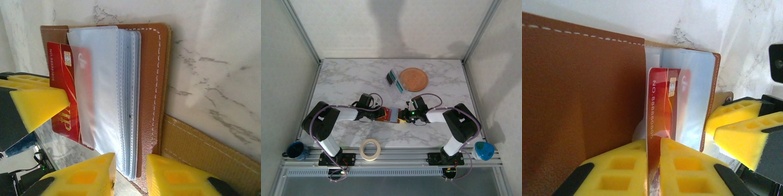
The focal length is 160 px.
[request] Estimate the straight-line distance from the gripper tips to the red credit card at <662, 106>. Give it in inches. No need to be exact.
[reply] 1 inch
